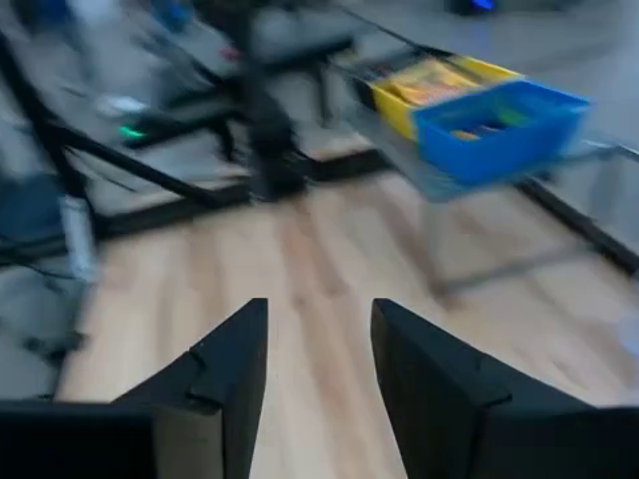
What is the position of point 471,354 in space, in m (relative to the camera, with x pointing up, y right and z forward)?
(-0.020, 0.026, 0.076)

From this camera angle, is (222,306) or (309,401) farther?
(222,306)

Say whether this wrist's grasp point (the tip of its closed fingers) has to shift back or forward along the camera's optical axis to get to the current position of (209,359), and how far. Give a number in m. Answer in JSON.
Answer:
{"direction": "back", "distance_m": 0.041}

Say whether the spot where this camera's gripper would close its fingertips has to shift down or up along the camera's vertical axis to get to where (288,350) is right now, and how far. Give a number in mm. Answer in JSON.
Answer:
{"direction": "down", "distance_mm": 119}

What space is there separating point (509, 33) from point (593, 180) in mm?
3025

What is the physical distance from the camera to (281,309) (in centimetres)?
59.4

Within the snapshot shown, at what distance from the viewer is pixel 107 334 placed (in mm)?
595

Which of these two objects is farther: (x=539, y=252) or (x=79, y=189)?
(x=79, y=189)

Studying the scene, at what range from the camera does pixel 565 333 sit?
0.509 m

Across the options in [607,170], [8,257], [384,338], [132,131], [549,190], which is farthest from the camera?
[132,131]

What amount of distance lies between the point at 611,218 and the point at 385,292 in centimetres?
32.1

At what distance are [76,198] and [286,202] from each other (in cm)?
37.9

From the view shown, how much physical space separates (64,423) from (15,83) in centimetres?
76.9

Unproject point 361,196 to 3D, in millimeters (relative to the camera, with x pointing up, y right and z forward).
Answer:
(78, 73, 790)

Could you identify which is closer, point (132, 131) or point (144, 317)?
point (144, 317)

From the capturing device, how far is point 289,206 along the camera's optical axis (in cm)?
79.5

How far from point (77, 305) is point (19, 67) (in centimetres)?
37.4

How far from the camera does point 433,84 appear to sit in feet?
1.946

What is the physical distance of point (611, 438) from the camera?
0.135 feet

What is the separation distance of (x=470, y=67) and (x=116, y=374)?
62.3cm

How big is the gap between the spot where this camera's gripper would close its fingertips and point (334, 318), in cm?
46.7

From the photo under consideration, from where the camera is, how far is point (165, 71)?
116.9 centimetres

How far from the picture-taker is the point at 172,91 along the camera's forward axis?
3.683 feet

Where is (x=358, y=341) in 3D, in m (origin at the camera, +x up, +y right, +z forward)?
(-0.125, 0.046, 0.534)

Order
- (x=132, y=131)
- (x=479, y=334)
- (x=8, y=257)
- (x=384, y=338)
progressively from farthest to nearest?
(x=132, y=131) > (x=8, y=257) > (x=479, y=334) > (x=384, y=338)

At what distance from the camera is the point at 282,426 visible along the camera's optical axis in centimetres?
45.6

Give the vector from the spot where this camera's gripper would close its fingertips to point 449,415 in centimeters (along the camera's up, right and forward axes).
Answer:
(-0.8, 2.0, -4.1)
